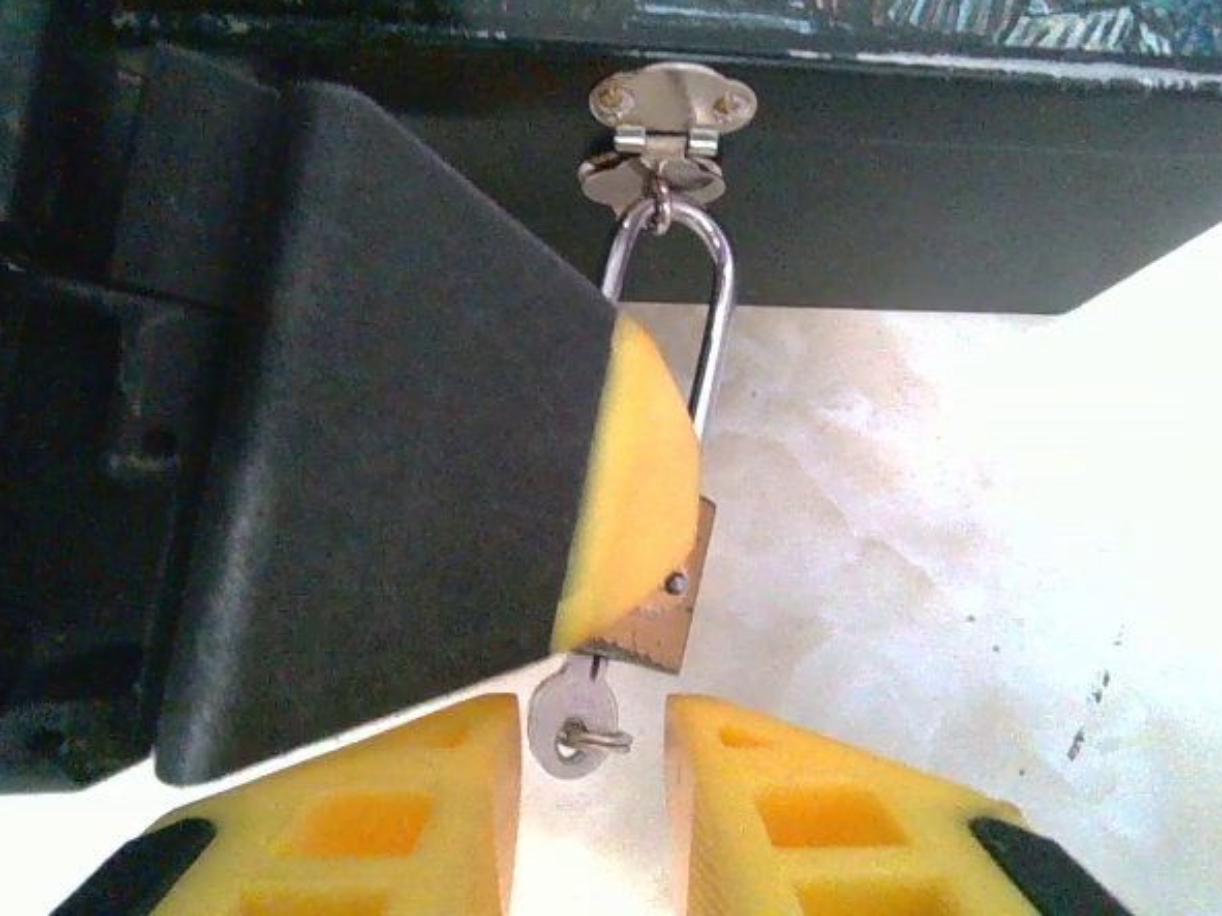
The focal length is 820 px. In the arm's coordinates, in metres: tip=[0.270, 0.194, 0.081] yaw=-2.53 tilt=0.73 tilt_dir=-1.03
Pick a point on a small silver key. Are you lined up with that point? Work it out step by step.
Small silver key: at (573, 720)
Where the gripper would land, going straight down: (585, 724)
Gap right in the image ≈ -0.002 m
Gap up in the image ≈ 0.001 m
Image right, in the arm's axes = (cos(yaw), sin(yaw)) = (cos(-2.53), sin(-2.53)) = (-0.819, -0.574)
Image up, in the arm's axes = (-sin(yaw), cos(yaw)) = (0.574, -0.819)
Move = gap right * image right + gap up * image up = -0.002 * (-0.819, -0.574) + 0.001 * (0.574, -0.819) = (0.002, 0.000) m
Target = tip + move = (0.270, 0.194) + (0.002, 0.000) = (0.272, 0.194) m
Distance to move = sqrt(0.002^2 + 0.000^2) = 0.002 m
Lined up (within 0.02 m)? 0.002 < 0.02, so yes
